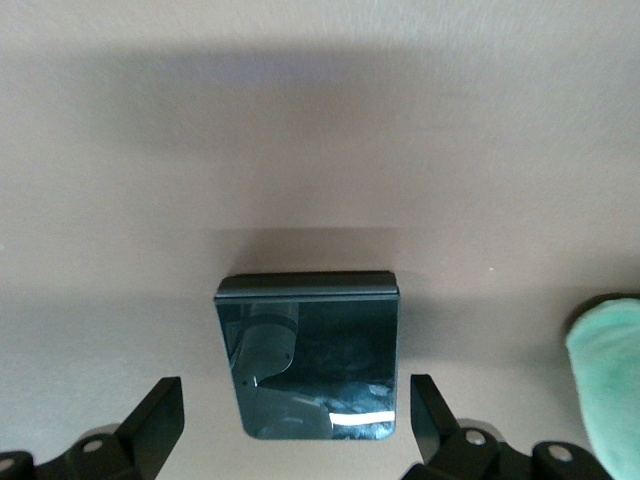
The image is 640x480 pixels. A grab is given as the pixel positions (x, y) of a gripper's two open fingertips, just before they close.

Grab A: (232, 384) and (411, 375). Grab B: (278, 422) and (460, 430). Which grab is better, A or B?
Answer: A

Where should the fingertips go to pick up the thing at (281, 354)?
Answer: [[216, 352], [419, 349]]

